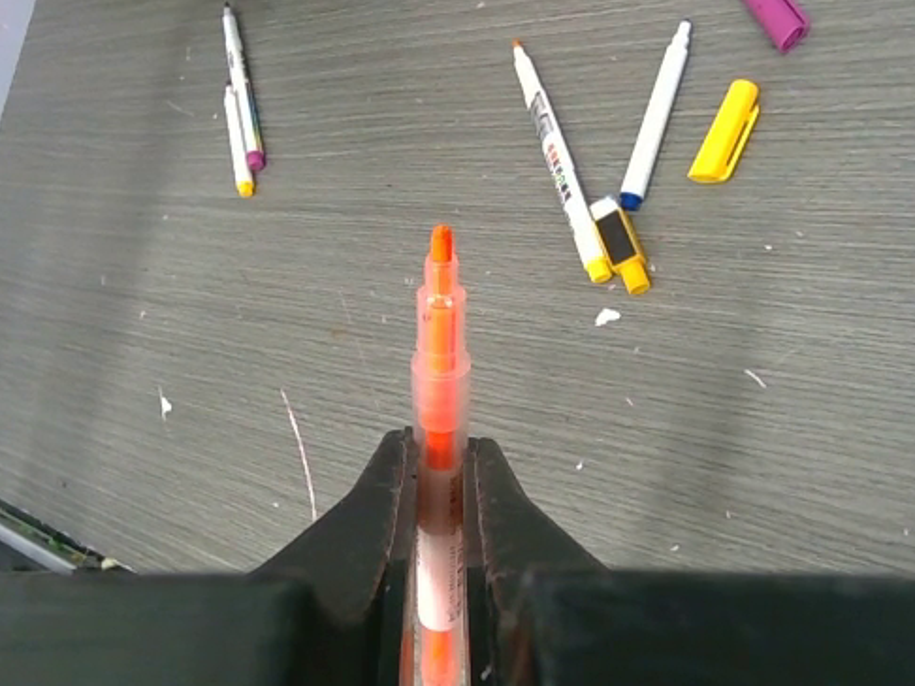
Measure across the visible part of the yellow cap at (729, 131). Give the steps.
True size ≈ 4.3 cm
Edge pixels: (705, 181), (754, 83)
Size in the image = √((754 − 705)² + (181 − 83)²) = 110 px
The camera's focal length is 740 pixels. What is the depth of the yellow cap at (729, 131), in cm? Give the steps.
Depth = focal length × true size / size in the image = 740 × 4.3 / 110 = 28.9 cm
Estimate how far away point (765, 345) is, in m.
0.276
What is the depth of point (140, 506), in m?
0.444
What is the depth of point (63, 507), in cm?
48.4
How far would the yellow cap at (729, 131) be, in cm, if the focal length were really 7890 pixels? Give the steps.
Depth = focal length × true size / size in the image = 7890 × 4.3 / 110 = 308.4 cm
